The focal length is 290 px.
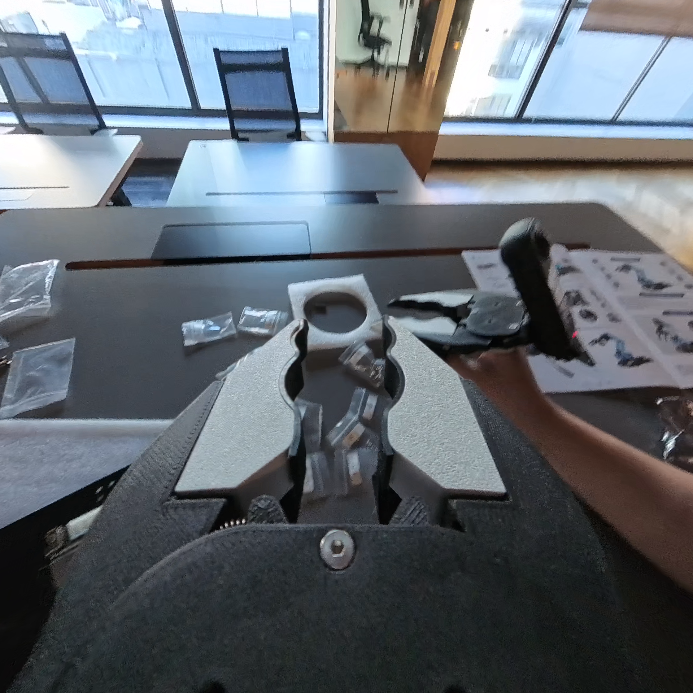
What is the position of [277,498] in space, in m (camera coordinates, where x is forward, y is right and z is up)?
(0.073, -0.018, -0.038)

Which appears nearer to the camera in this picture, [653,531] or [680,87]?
[653,531]

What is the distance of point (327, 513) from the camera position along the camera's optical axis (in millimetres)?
272

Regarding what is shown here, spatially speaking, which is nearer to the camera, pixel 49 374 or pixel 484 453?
pixel 484 453

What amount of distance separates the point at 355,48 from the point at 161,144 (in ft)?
6.10

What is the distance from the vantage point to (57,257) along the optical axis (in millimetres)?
450

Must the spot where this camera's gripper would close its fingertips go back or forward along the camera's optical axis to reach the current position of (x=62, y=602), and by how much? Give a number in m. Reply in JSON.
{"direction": "back", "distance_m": 0.105}

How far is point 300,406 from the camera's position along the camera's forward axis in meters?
0.33

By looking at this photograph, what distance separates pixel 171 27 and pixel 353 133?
1.62 m

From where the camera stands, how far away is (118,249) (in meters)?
0.47

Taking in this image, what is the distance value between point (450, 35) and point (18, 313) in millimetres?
3039

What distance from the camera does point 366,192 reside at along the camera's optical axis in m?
1.42

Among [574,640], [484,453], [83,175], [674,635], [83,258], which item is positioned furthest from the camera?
[83,175]

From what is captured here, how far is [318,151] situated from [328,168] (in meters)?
0.22

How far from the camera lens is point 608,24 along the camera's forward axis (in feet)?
8.29

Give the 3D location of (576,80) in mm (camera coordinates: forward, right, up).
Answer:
(2990, 2366, 2737)

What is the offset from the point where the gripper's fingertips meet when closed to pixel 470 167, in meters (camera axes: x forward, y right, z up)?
(3.039, 1.366, 1.953)

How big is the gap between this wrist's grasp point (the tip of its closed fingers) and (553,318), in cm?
19.4

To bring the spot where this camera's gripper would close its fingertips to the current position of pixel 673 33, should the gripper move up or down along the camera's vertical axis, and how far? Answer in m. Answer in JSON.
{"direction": "up", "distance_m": 2.838}

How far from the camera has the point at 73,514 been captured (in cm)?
25.0

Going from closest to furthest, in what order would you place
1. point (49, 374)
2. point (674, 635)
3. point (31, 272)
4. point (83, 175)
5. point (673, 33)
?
point (674, 635) → point (49, 374) → point (31, 272) → point (83, 175) → point (673, 33)

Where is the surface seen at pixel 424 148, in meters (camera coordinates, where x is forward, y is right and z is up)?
(2.681, 0.717, 1.822)

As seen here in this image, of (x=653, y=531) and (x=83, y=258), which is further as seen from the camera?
(x=83, y=258)

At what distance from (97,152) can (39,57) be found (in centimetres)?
78.3

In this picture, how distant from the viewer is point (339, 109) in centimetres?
238.3

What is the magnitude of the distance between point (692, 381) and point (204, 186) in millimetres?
1677

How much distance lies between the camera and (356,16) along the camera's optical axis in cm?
197.6
